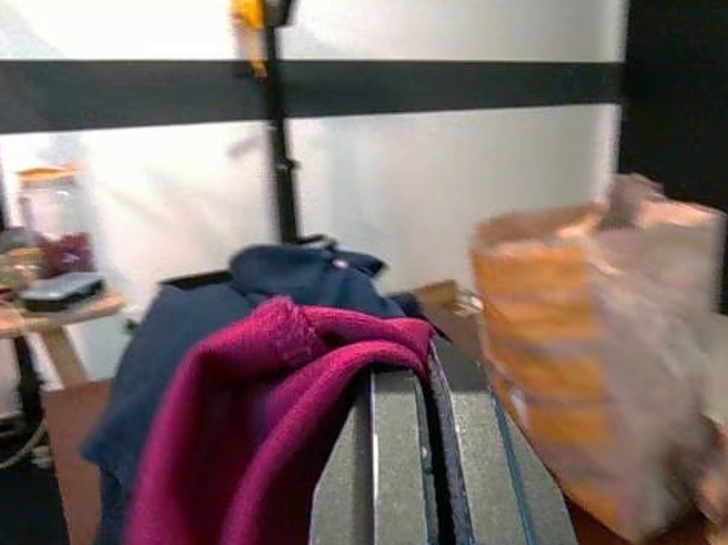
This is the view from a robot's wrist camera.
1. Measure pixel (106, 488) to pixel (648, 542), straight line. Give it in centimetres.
The distance is about 42.0 centimetres.
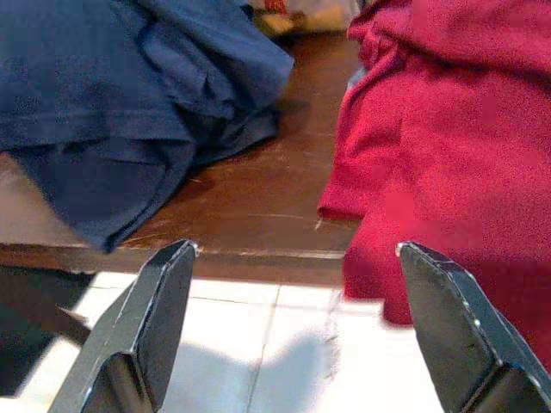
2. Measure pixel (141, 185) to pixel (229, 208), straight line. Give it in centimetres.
The distance is about 8.7 centimetres.
